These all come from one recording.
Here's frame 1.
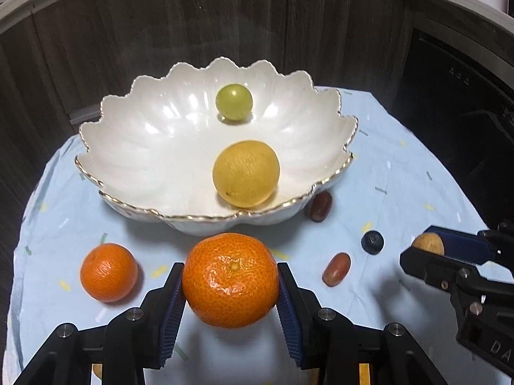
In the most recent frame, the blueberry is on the right.
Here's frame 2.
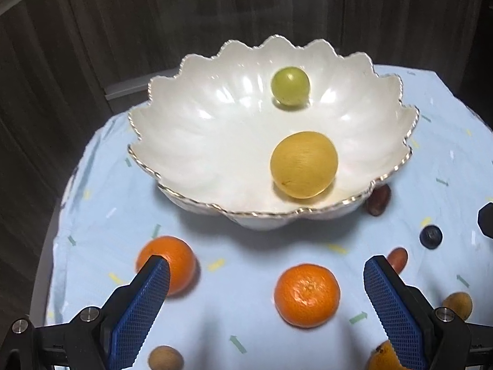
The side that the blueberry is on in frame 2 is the right.
